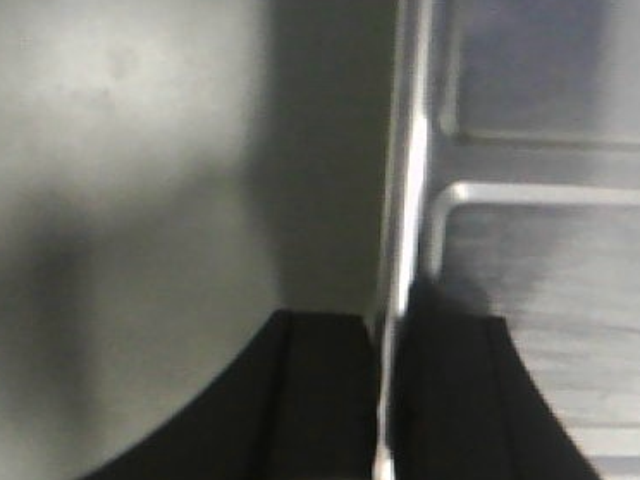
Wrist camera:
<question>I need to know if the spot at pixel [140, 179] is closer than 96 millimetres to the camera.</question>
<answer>Nope.</answer>
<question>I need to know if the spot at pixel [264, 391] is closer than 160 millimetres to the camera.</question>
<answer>Yep.</answer>
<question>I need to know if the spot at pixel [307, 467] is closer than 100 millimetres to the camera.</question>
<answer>Yep.</answer>
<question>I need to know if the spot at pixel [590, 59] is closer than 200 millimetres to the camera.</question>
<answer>Yep.</answer>
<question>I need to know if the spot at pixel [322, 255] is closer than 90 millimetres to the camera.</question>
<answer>Nope.</answer>
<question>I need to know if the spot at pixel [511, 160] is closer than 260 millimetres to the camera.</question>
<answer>Yep.</answer>
